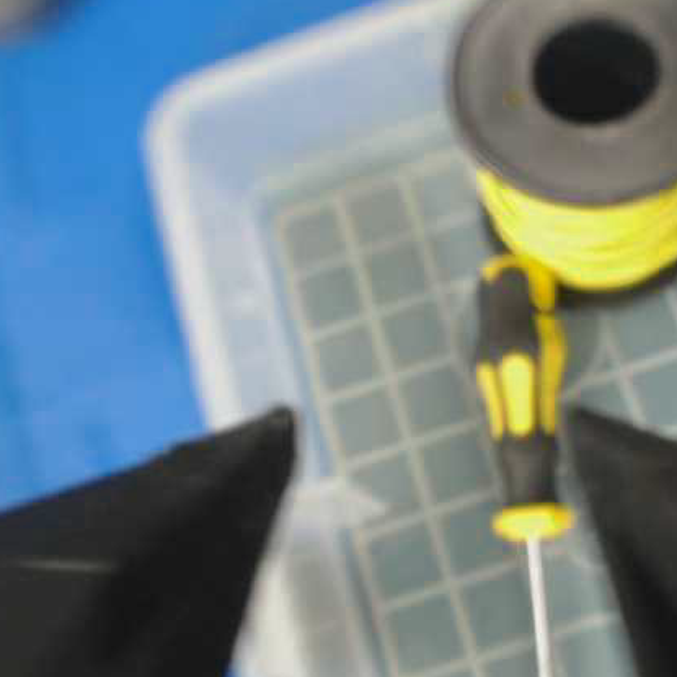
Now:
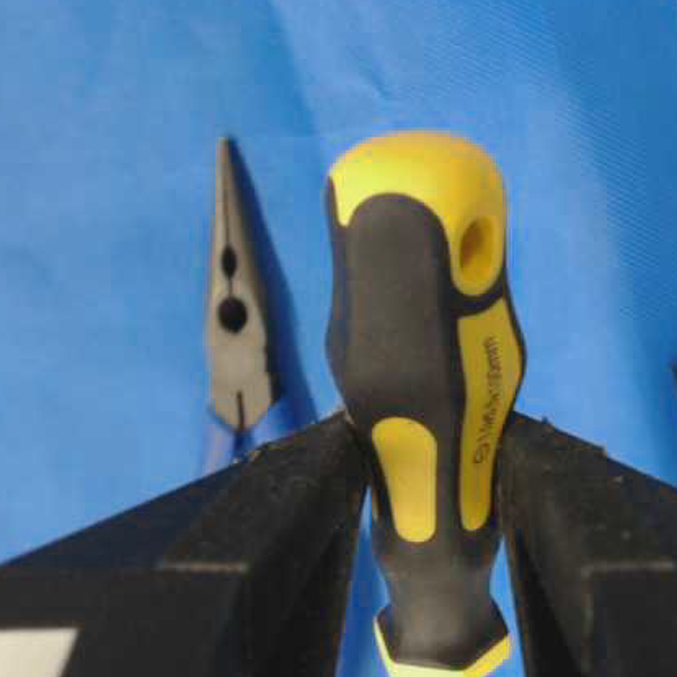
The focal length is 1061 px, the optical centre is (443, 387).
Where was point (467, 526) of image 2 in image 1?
moved
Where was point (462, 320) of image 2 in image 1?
moved
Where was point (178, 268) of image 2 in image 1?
out of view
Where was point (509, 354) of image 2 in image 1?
moved
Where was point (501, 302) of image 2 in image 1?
moved
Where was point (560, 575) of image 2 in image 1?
on the gripper
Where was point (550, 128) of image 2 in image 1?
[188, 413]
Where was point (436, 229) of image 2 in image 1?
moved
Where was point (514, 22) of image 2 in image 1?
[165, 342]
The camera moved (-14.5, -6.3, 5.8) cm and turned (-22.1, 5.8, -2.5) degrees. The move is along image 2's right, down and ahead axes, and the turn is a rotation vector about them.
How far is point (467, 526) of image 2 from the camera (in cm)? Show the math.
Same point in image 1: it moved, so can't triangulate
Depth by eye ≈ 13.8 cm
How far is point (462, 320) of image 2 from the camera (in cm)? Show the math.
Same point in image 1: it moved, so can't triangulate
Depth by eye ≈ 11.8 cm
